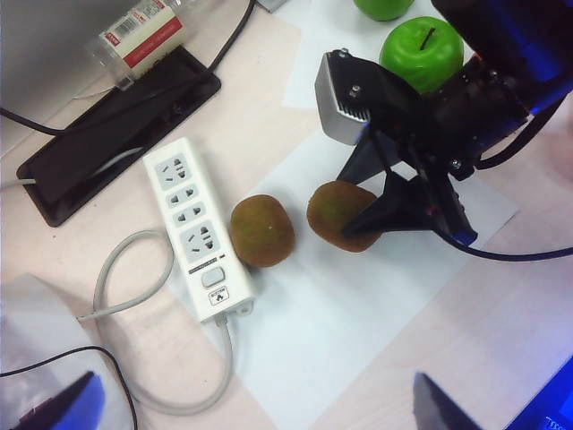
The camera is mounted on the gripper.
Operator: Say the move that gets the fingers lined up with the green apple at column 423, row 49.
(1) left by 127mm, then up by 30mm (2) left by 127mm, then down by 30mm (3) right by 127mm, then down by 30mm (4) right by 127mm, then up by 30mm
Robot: 4
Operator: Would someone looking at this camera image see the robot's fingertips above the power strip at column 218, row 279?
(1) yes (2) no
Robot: 2
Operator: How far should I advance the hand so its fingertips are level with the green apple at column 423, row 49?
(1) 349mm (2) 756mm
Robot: 1
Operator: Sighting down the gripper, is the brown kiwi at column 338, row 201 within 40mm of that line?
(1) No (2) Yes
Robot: 1
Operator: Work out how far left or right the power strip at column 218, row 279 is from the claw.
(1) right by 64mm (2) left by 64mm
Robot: 2
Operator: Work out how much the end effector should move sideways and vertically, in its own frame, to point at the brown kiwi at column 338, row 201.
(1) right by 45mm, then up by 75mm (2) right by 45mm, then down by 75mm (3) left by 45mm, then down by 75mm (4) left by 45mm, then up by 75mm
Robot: 2
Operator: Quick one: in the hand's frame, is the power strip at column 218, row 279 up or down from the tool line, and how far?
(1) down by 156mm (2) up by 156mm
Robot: 1
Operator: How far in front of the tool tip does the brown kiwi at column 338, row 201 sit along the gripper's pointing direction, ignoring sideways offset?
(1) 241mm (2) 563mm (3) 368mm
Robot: 1
